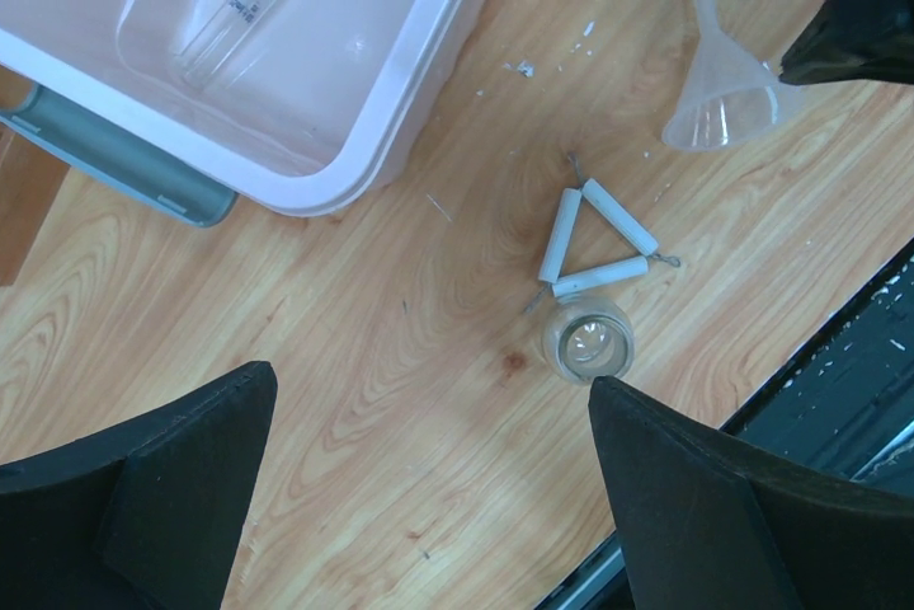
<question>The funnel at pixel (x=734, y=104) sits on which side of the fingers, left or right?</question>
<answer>Looks like right.</answer>
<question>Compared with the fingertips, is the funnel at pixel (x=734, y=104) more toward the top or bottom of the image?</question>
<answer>The funnel at pixel (x=734, y=104) is nearer the top of the image than the fingertips.</answer>
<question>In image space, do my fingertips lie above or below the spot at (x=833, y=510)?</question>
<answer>The fingertips appear above the spot at (x=833, y=510) in the picture.</answer>
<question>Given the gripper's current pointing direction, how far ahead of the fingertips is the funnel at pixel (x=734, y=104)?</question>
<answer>Approximately 204 mm.</answer>
